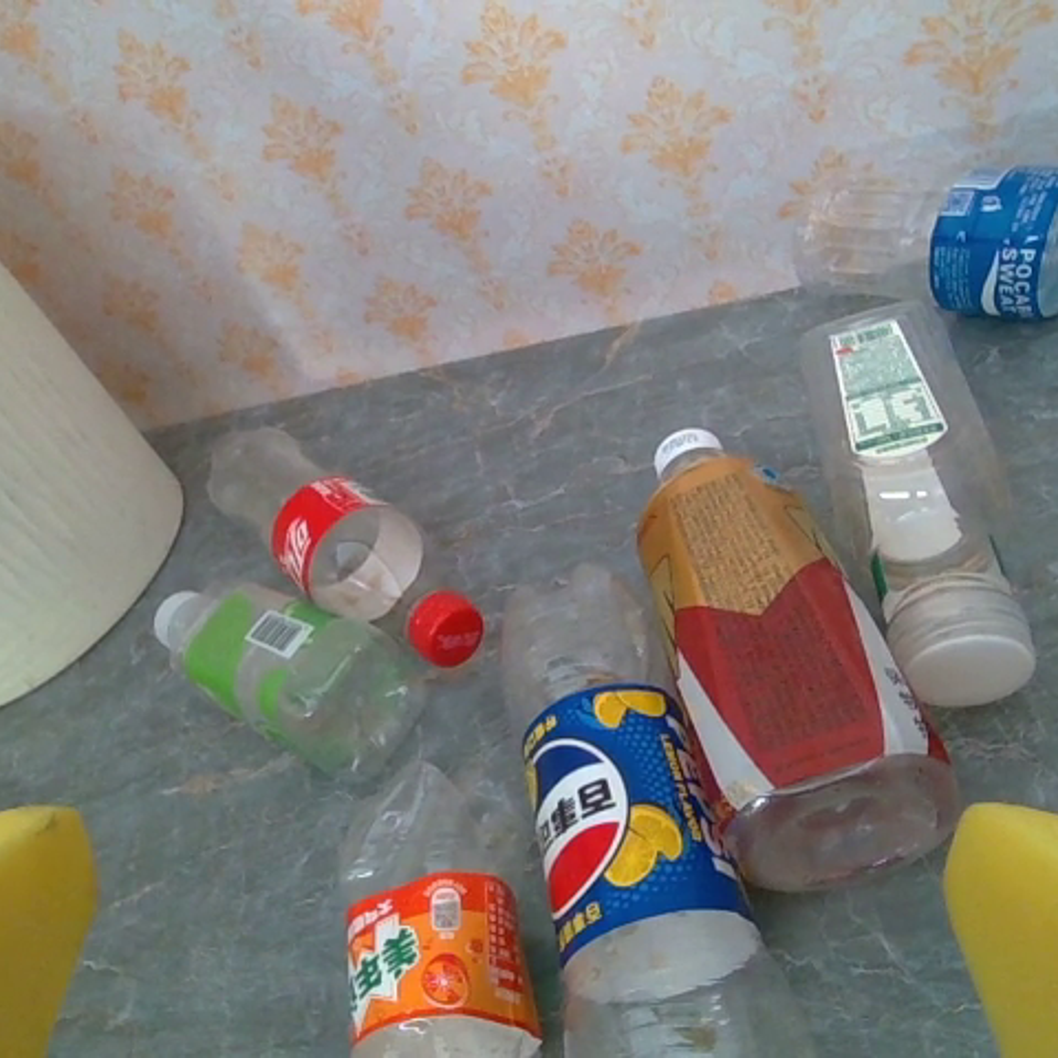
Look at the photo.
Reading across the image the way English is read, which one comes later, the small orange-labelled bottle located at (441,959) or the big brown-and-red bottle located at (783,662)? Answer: The big brown-and-red bottle
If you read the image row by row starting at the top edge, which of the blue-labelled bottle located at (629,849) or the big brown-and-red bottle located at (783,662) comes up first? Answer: The big brown-and-red bottle
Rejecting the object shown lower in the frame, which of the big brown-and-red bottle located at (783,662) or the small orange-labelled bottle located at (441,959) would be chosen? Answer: The big brown-and-red bottle
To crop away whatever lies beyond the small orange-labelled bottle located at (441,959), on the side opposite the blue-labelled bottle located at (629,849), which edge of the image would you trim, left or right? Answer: Left
